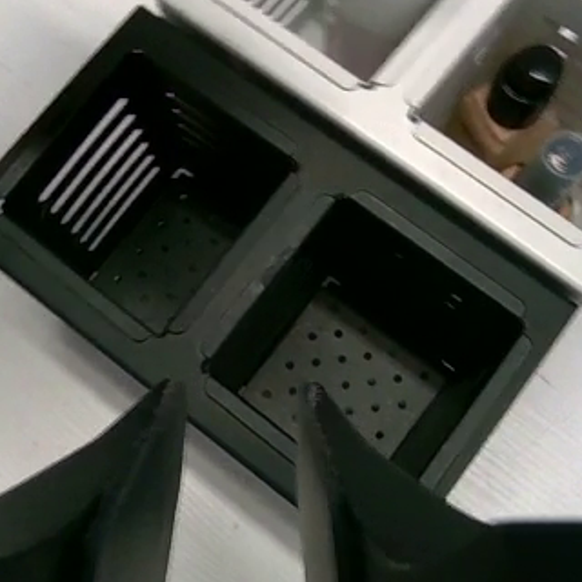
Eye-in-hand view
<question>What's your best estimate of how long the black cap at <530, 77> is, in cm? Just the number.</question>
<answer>3.2</answer>
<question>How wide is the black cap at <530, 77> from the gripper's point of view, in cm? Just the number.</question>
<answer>2.1</answer>
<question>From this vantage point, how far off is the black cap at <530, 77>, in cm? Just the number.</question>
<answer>25.5</answer>
